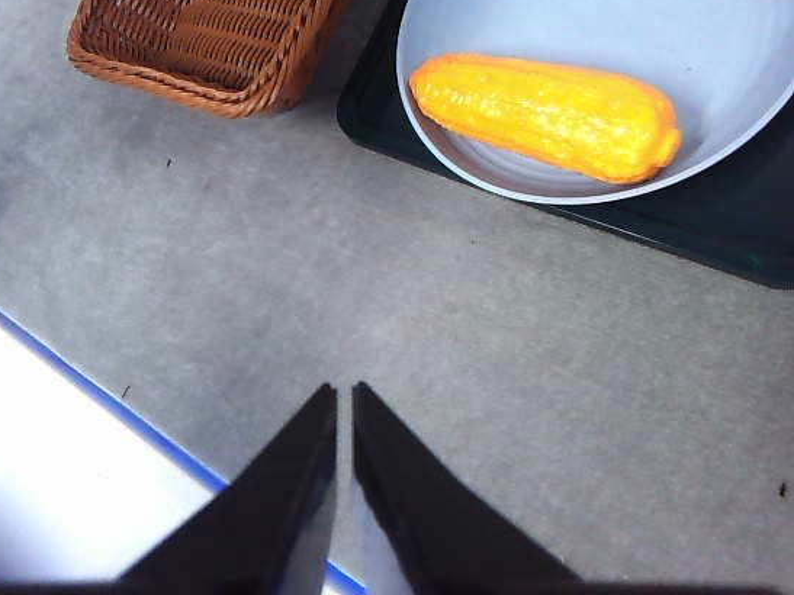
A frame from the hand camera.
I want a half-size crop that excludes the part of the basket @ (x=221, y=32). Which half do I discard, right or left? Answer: Left.
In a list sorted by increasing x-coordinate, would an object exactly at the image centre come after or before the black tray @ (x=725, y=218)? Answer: Before.
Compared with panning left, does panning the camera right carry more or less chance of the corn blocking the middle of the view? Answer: More.
